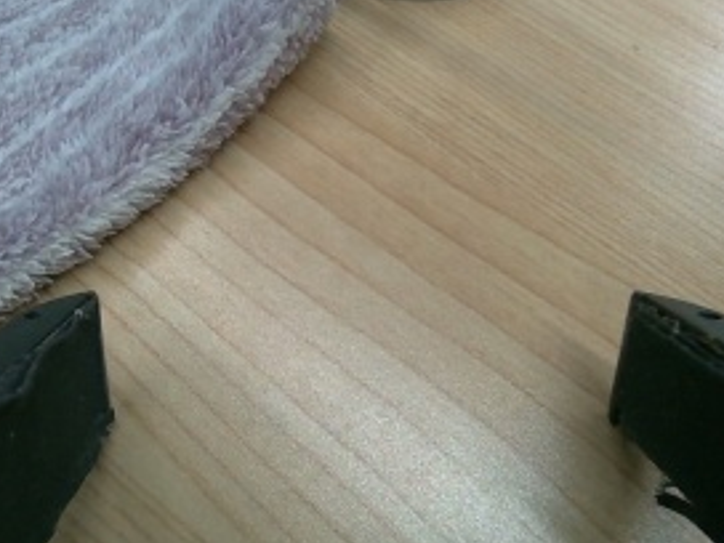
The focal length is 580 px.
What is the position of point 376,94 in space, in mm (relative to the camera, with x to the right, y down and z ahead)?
(3, -41, 137)

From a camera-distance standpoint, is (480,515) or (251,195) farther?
(251,195)

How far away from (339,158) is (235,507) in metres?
0.074

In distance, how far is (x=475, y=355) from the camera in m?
0.108

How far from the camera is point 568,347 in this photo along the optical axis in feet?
0.361

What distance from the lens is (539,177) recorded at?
129mm

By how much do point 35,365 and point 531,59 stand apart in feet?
0.425

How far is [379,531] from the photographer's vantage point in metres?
0.092

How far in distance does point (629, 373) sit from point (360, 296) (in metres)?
0.047

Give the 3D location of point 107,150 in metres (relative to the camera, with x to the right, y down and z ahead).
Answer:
(-0.049, -0.023, 0.108)

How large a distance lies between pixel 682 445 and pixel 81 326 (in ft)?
0.268

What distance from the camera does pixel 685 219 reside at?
0.126m

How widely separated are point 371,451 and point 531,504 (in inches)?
1.06

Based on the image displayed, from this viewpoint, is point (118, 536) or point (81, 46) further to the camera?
point (81, 46)

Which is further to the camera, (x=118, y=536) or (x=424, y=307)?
(x=424, y=307)

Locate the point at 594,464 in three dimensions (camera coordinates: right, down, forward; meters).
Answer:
(0.039, 0.032, 0.100)

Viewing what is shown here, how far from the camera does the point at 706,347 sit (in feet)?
0.246

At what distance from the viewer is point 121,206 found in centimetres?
10.9

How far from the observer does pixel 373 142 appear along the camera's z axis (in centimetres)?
13.0

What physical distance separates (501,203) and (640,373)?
0.165 ft

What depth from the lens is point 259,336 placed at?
106mm
